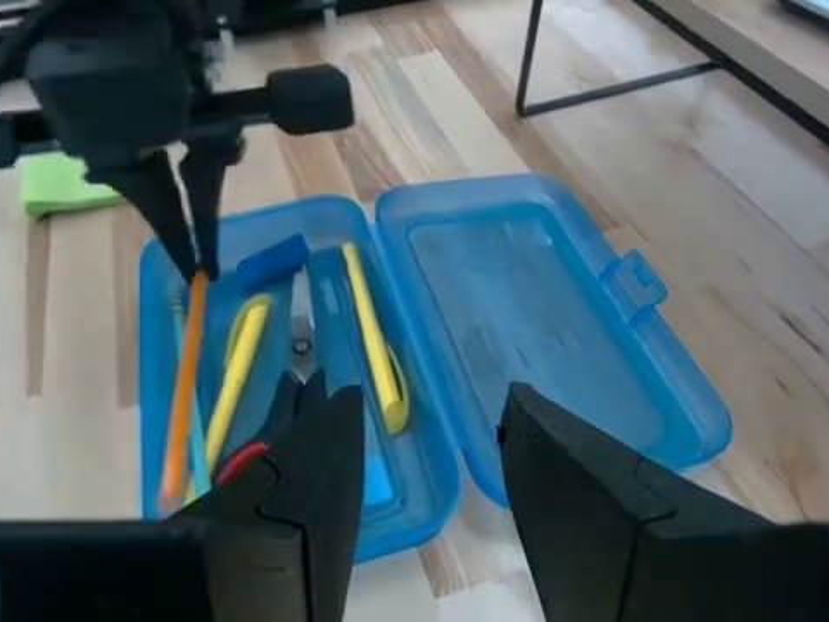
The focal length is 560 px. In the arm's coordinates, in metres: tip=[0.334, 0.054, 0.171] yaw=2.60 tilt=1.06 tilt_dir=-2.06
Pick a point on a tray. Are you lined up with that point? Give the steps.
Tray: pixel (415, 491)
Where the gripper would land, going straight down: (444, 619)
Offset right in the image ≈ -0.011 m
Offset up in the image ≈ 0.057 m
Image right, in the arm's axes = (cos(yaw), sin(yaw)) = (cos(2.60), sin(2.60)) = (-0.857, 0.516)
Image up, in the arm's axes = (-sin(yaw), cos(yaw)) = (-0.516, -0.857)
Move = offset right × image right + offset up × image up = -0.011 × (-0.857, 0.516) + 0.057 × (-0.516, -0.857) = (-0.020, -0.055) m
New position = tip + move = (0.334, 0.054) + (-0.020, -0.055) = (0.314, -0.001) m
Length of the move = √((-0.020)² + (-0.055)²) = 0.059 m
Lined up (within 0.02 m)? 0.059 ≥ 0.02, so no
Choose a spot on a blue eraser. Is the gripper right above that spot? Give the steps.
Blue eraser: pixel (263, 265)
Where the gripper would land, going straight down: (444, 619)
Offset right in the image ≈ -0.104 m
Offset up in the image ≈ 0.204 m
Image right, in the arm's axes = (cos(yaw), sin(yaw)) = (cos(2.60), sin(2.60)) = (-0.857, 0.516)
Image up, in the arm's axes = (-sin(yaw), cos(yaw)) = (-0.516, -0.857)
Move = offset right × image right + offset up × image up = -0.104 × (-0.857, 0.516) + 0.204 × (-0.516, -0.857) = (-0.016, -0.228) m
New position = tip + move = (0.334, 0.054) + (-0.016, -0.228) = (0.318, -0.174) m
Length of the move = √((-0.016)² + (-0.228)²) = 0.229 m
Lined up (within 0.02 m)? 0.229 ≥ 0.02, so no
